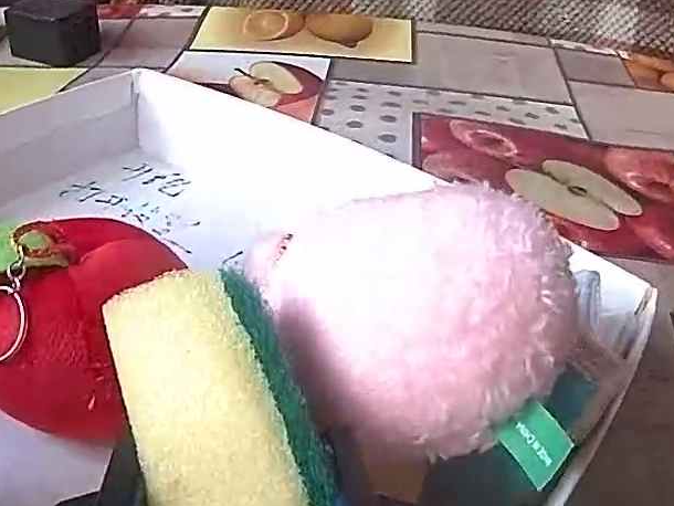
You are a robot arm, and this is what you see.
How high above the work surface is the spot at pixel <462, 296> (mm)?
roughly 82 mm

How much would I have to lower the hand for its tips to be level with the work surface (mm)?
roughly 50 mm

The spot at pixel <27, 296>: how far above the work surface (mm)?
roughly 55 mm

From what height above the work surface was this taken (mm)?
roughly 158 mm

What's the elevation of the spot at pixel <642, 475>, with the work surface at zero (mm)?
roughly 0 mm

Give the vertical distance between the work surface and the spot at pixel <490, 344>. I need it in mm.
roughly 77 mm

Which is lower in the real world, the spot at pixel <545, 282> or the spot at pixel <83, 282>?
the spot at pixel <83, 282>

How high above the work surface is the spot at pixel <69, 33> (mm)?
roughly 19 mm

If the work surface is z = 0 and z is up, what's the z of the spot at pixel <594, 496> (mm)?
roughly 0 mm

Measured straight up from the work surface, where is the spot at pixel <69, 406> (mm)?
roughly 34 mm

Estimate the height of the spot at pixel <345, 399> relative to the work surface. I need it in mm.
roughly 66 mm

